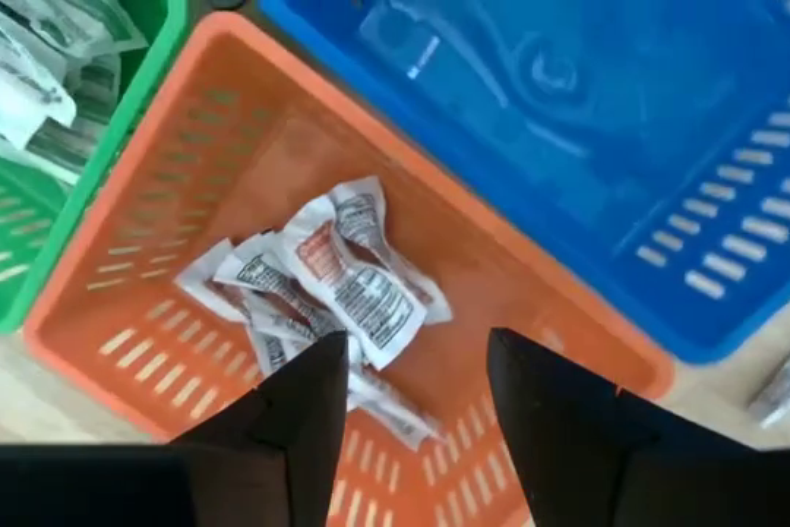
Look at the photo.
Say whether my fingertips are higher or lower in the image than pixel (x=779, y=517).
Higher.
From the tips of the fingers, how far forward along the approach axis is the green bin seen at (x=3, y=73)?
About 49 mm.
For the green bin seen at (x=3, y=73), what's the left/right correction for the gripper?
Left 115 mm.
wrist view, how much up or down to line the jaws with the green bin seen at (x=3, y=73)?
Up 60 mm.
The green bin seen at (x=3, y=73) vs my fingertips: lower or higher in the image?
Higher.
